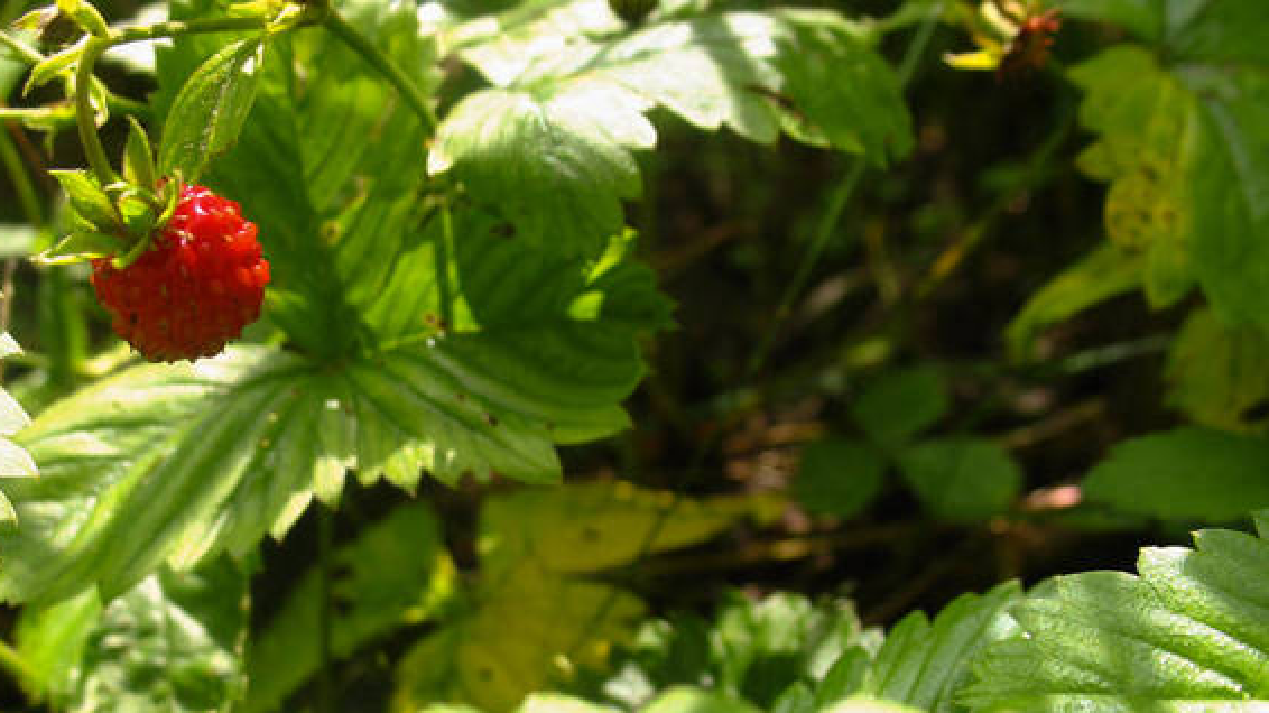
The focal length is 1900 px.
To fit around the red strawberry @ (189, 281), the fingers should spread 11 mm.
As for the red strawberry @ (189, 281) and the yellowing leaf @ (550, 590), the farther away is the yellowing leaf.
